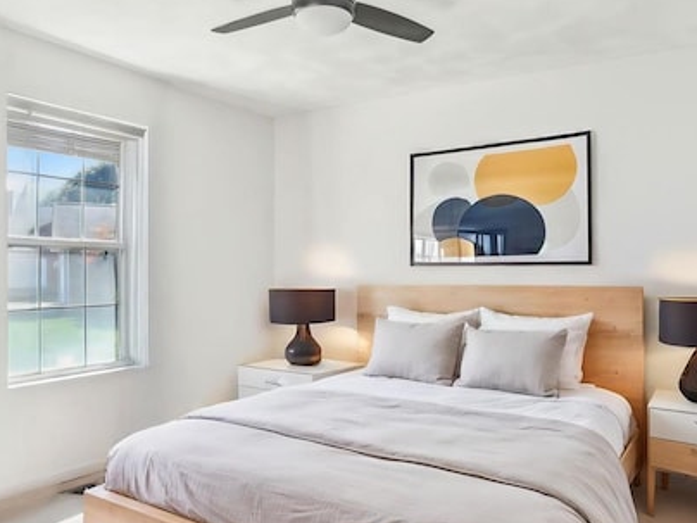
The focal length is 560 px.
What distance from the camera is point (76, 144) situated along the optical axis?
3.58 meters

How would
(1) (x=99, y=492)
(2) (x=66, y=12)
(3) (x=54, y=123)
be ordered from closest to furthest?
1. (1) (x=99, y=492)
2. (2) (x=66, y=12)
3. (3) (x=54, y=123)

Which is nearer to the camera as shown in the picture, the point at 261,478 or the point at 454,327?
the point at 261,478

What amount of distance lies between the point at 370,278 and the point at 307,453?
2.37 metres

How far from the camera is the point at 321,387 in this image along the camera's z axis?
312cm

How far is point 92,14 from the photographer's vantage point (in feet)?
9.44

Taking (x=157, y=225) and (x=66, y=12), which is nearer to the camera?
(x=66, y=12)

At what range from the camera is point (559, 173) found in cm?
356

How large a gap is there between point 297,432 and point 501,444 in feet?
2.69

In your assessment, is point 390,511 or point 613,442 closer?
point 390,511

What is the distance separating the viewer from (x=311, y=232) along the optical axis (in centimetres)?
469

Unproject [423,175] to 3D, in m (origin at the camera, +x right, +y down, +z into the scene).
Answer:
(0.55, -0.63, 4.10)

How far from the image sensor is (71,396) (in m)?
3.38

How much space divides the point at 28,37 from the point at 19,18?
25 cm

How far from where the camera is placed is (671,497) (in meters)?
3.01

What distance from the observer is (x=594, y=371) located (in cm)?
335

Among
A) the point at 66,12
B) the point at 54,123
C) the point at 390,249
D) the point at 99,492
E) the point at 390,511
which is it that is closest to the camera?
the point at 390,511

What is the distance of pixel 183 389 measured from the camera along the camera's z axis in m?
4.05

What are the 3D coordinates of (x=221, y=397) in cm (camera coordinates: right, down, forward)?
(-97, 105, 432)

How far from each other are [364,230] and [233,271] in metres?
1.09

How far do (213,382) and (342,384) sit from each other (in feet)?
4.64

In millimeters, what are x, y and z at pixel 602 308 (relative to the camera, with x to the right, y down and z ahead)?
(1551, 284, 3345)

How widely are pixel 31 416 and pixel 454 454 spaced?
2473mm
